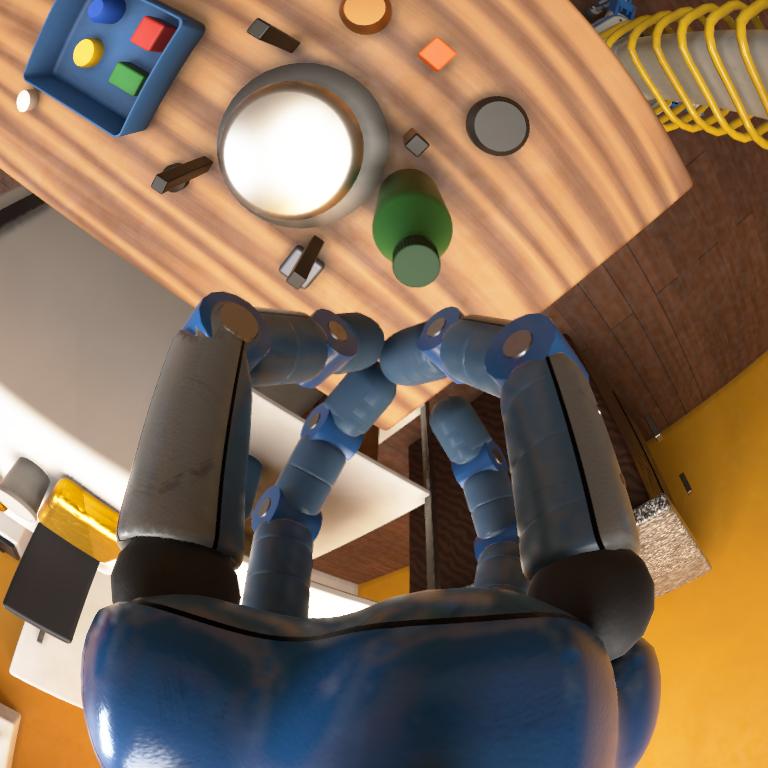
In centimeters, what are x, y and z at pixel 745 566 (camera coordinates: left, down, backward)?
(-164.7, 83.2, -110.1)

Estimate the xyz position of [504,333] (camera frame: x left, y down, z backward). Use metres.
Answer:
(-0.026, -0.011, -0.082)

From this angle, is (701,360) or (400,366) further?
(701,360)

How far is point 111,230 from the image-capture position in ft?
1.392

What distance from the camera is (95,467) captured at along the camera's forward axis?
45.2 cm

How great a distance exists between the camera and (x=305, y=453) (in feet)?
0.408

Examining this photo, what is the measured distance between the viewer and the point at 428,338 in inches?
4.23

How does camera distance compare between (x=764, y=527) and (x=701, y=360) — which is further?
(x=701, y=360)

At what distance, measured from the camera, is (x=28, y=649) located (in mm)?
1038

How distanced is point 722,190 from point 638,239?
1.556 ft

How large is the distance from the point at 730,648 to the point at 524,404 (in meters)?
2.074

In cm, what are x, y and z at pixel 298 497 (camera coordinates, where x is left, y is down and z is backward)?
(2.7, 3.6, -11.9)

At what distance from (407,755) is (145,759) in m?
0.028

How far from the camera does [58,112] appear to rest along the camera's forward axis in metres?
0.301

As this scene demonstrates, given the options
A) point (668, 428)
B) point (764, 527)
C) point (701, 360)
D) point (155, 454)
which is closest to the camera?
point (155, 454)

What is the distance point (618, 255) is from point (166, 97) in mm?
1485

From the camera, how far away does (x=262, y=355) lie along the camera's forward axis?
75 millimetres

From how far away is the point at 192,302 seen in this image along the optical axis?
50.3 cm

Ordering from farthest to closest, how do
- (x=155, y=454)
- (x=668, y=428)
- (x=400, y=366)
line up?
1. (x=668, y=428)
2. (x=400, y=366)
3. (x=155, y=454)

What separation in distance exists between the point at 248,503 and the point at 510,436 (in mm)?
889

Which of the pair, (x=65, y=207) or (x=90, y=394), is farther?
(x=90, y=394)

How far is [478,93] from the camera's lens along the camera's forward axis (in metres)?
0.326

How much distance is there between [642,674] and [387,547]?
9.599ft
